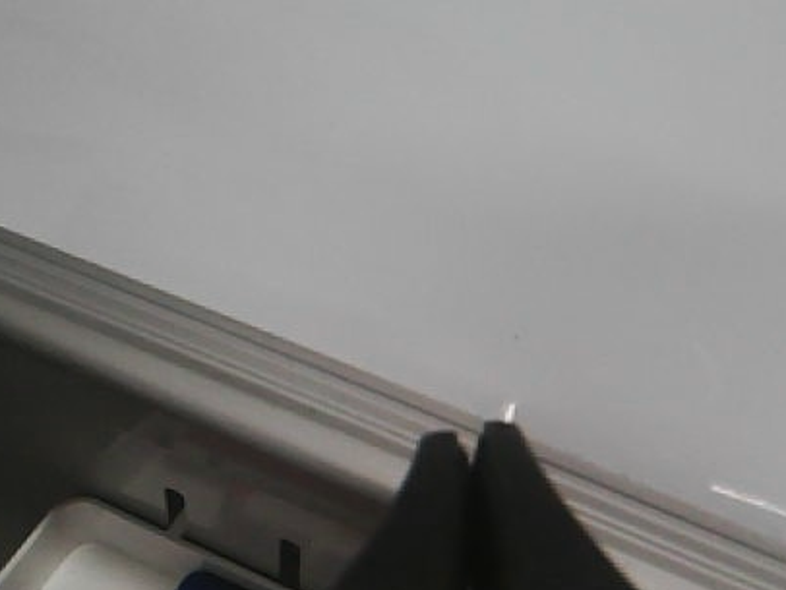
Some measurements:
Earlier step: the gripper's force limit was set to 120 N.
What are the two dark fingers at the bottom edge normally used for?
They are used for gripping and holding objects.
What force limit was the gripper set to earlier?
120 N
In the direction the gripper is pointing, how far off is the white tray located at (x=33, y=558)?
about 141 mm
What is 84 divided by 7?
12
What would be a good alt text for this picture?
Dark gripper fingers in front of a plain pale panel with a ridged edge, with part of a white tray in the lower left corner.
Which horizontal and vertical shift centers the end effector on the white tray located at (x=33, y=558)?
133 mm to the left, 120 mm down
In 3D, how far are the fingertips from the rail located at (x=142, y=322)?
about 105 mm
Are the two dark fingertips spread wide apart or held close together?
Close together
